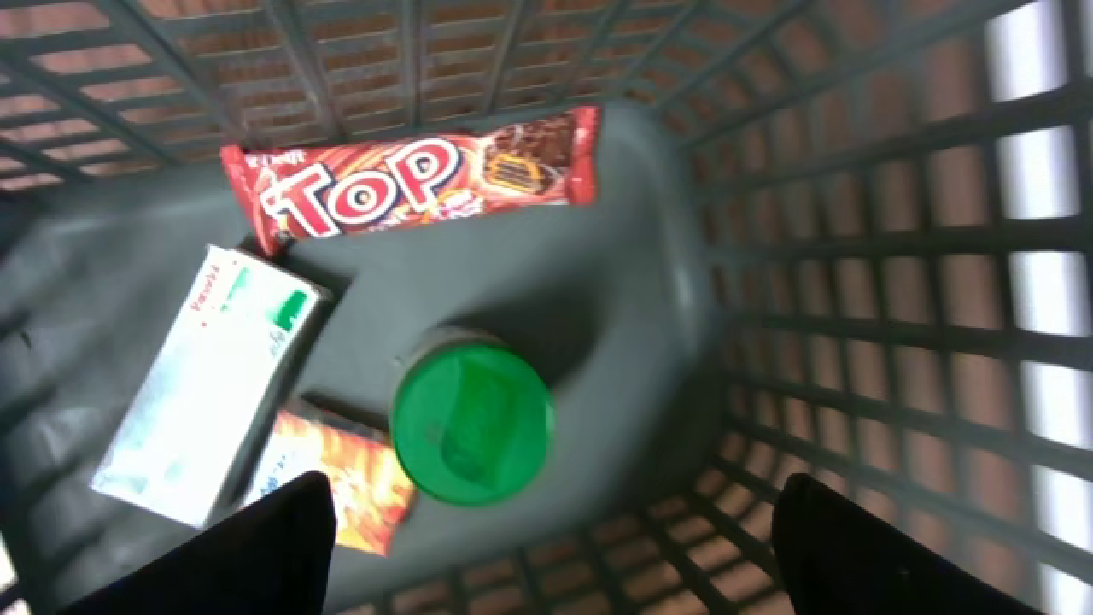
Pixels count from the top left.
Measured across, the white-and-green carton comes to 5.0 cm.
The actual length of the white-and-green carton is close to 12.2 cm.
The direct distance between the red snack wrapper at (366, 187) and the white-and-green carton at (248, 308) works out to 7.7 cm.
